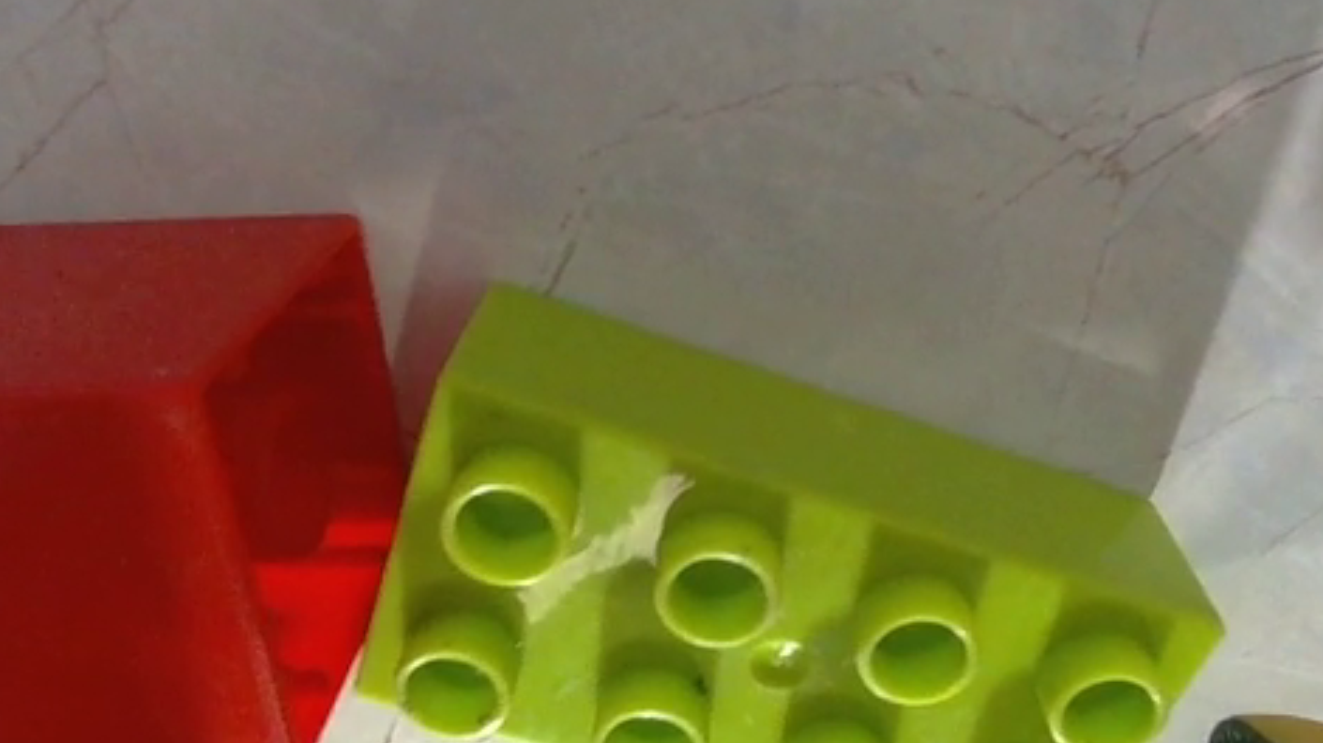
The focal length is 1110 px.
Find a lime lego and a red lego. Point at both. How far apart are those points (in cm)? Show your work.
Lime lego: at (789, 629), depth ≈ 8.8 cm
Red lego: at (94, 502), depth ≈ 6.7 cm
Difference across the image ≈ 4.6 cm
Depth difference = 8.8 − 6.7 = 2.1 cm
Distance = √(difference across the image² + depth difference²) = √(4.6² + 2.1²) = 5.1 cm
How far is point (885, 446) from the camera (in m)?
0.093
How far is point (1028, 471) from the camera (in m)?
0.099
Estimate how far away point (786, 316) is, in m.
0.096
